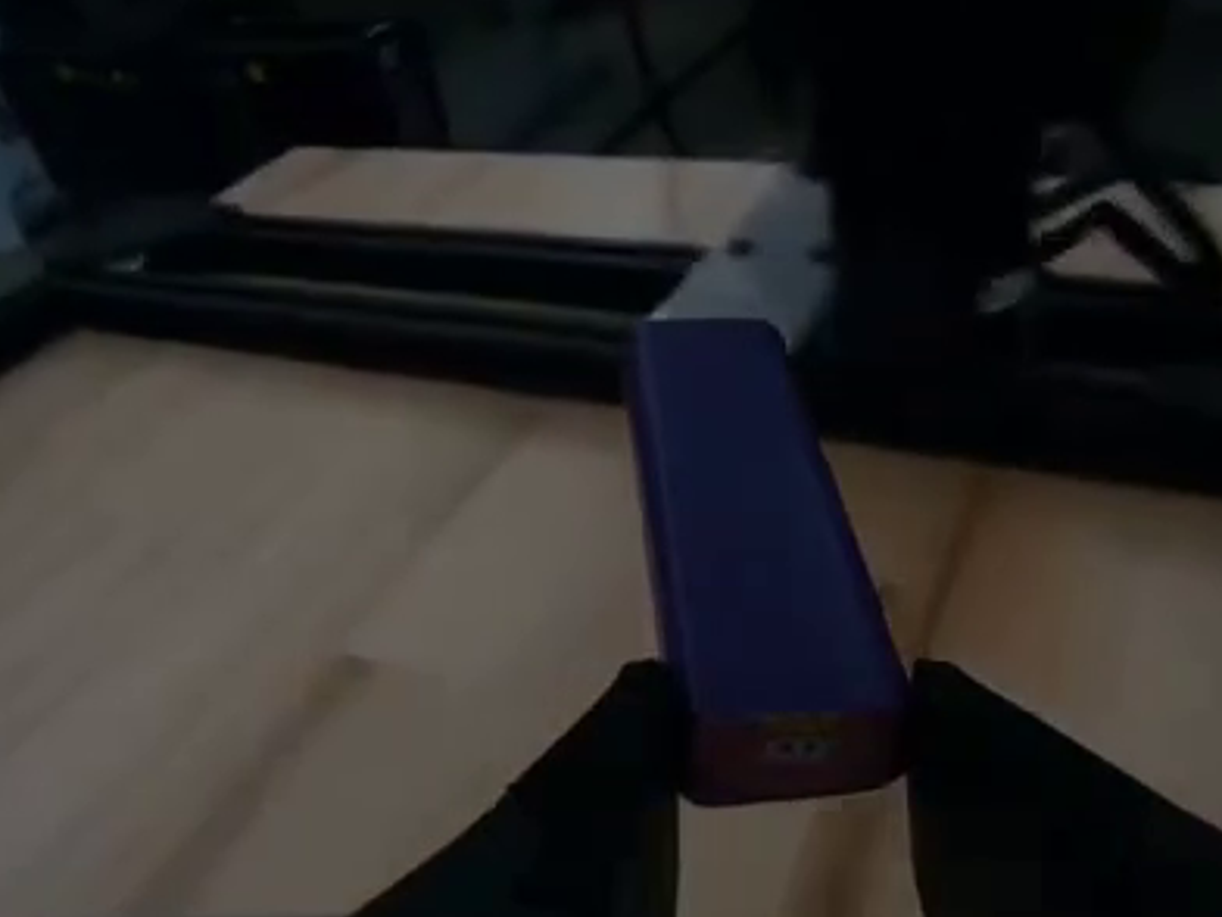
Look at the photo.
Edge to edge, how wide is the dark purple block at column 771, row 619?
2.4 centimeters.
